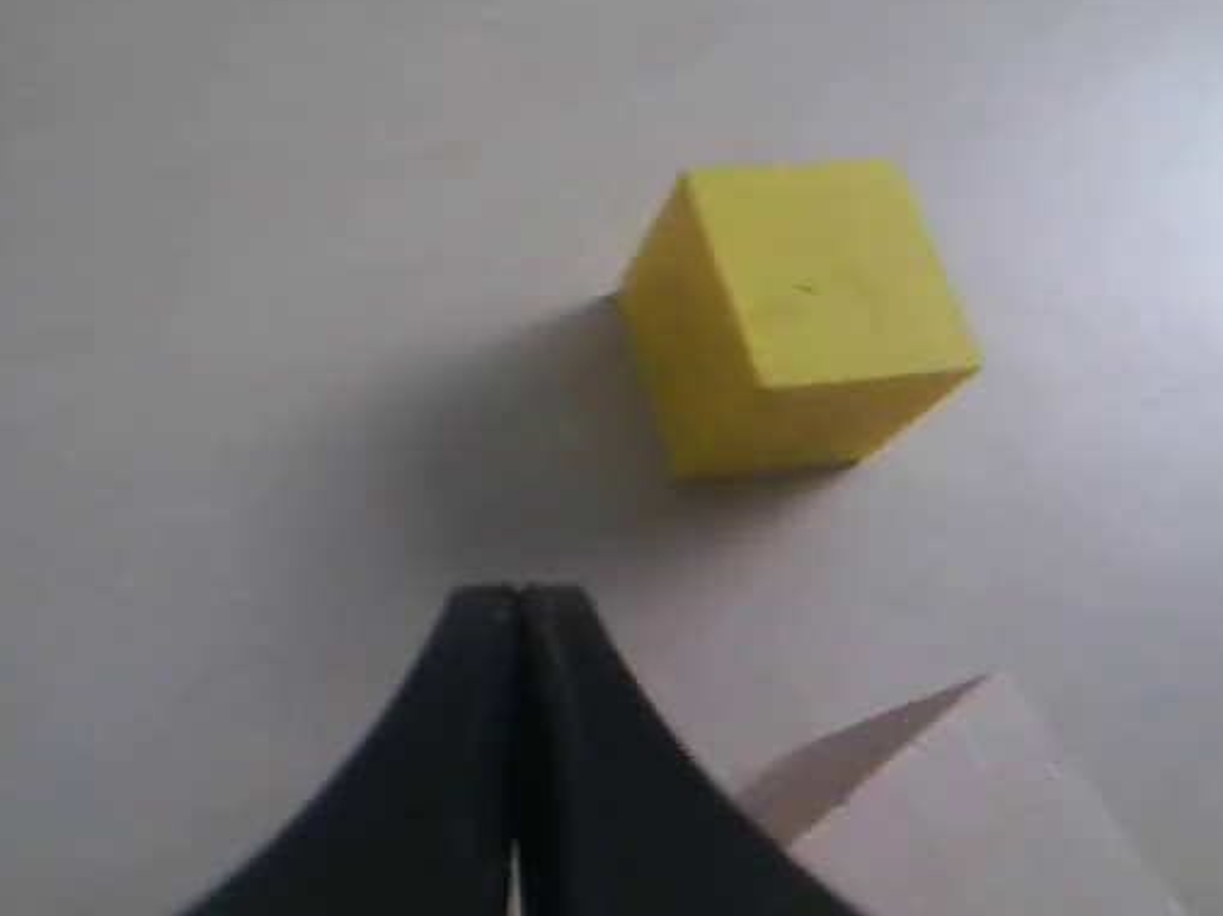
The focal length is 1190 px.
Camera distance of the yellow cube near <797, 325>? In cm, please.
Around 27.6cm.
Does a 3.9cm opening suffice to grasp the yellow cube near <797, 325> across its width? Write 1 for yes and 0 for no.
0
